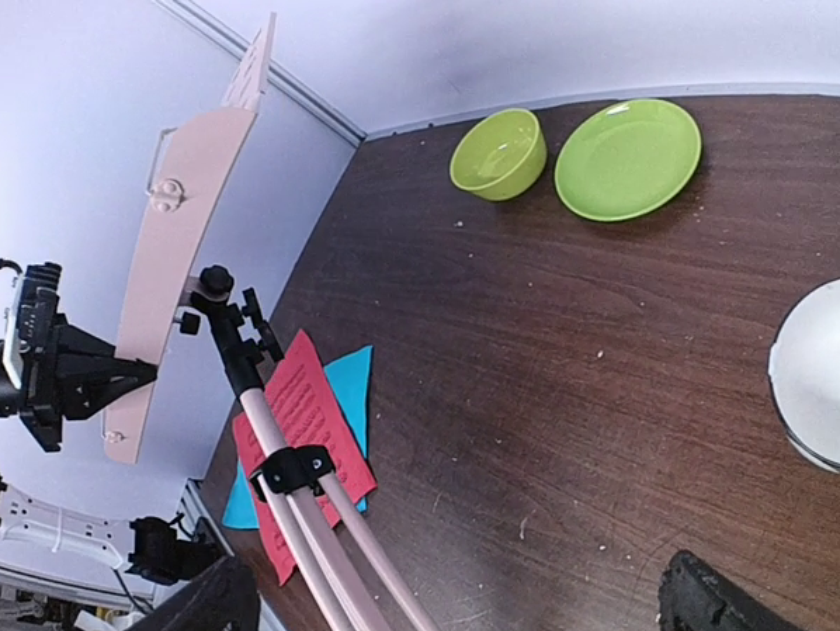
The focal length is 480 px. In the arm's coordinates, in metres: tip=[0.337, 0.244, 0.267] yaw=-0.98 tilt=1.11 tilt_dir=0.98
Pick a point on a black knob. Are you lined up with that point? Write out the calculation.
Black knob: pixel (215, 277)
Where the gripper would land if it went straight down: (691, 575)
Gap right in the image ≈ -0.264 m
Gap up in the image ≈ 0.238 m
Image right, in the arm's axes = (cos(yaw), sin(yaw)) = (cos(-0.98), sin(-0.98)) = (0.557, -0.830)
Image up, in the arm's axes = (-sin(yaw), cos(yaw)) = (0.830, 0.557)
Move = gap right × image right + gap up × image up = -0.264 × (0.557, -0.830) + 0.238 × (0.830, 0.557) = (0.050, 0.352) m
Target = tip + move = (0.337, 0.244) + (0.050, 0.352) = (0.387, 0.596) m
Length of the move = √(0.050² + 0.352²) = 0.356 m
Lined up (within 0.02 m)? 0.356 ≥ 0.02, so no
